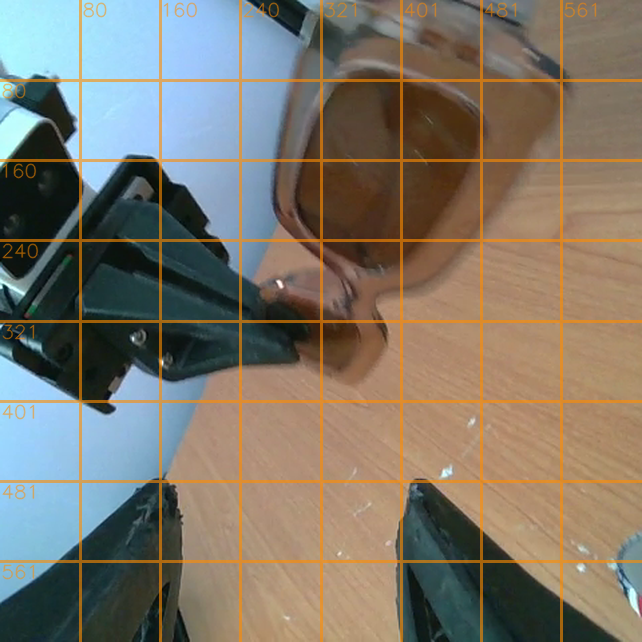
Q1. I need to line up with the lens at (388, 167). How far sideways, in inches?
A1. right: 0.7 inches

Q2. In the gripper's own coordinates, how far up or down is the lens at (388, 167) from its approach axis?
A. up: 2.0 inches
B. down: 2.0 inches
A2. A

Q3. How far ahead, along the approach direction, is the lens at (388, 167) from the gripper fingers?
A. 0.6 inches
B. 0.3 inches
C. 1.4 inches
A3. C

